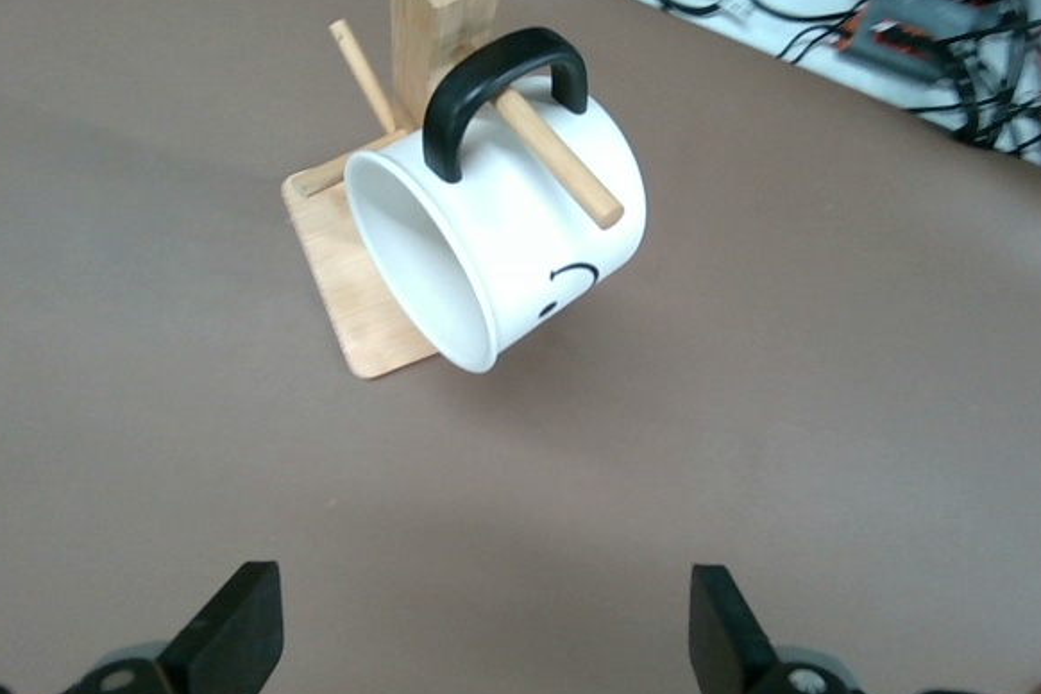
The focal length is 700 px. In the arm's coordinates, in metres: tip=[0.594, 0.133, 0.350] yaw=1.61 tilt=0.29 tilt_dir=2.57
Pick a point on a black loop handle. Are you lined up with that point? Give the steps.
Black loop handle: pixel (526, 50)
Where the gripper would land: (435, 497)
Gap right in the image ≈ 0.017 m
Gap up in the image ≈ 0.160 m
Image right, in the arm's axes = (cos(yaw), sin(yaw)) = (cos(1.61), sin(1.61)) = (-0.039, 0.999)
Image up, in the arm's axes = (-sin(yaw), cos(yaw)) = (-0.999, -0.039)
Move = gap right * image right + gap up * image up = 0.017 * (-0.039, 0.999) + 0.160 * (-0.999, -0.039) = (-0.161, 0.011) m
Goal = tip + move = (0.594, 0.133) + (-0.161, 0.011) = (0.433, 0.144) m
Length of the move = sqrt((-0.161)^2 + 0.011^2) = 0.161 m
Lined up (within 0.02 m)? 0.161 >= 0.02, so no
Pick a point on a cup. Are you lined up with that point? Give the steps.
Cup: pixel (482, 247)
Where the gripper would land: (435, 497)
Gap right in the image ≈ 0.005 m
Gap up in the image ≈ 0.103 m
Image right, in the arm's axes = (cos(yaw), sin(yaw)) = (cos(1.61), sin(1.61)) = (-0.039, 0.999)
Image up, in the arm's axes = (-sin(yaw), cos(yaw)) = (-0.999, -0.039)
Move = gap right * image right + gap up * image up = 0.005 * (-0.039, 0.999) + 0.103 * (-0.999, -0.039) = (-0.103, 0.001) m
Goal = tip + move = (0.594, 0.133) + (-0.103, 0.001) = (0.491, 0.134) m
Length of the move = sqrt((-0.103)^2 + 0.001^2) = 0.103 m
Lined up (within 0.02 m)? 0.103 >= 0.02, so no
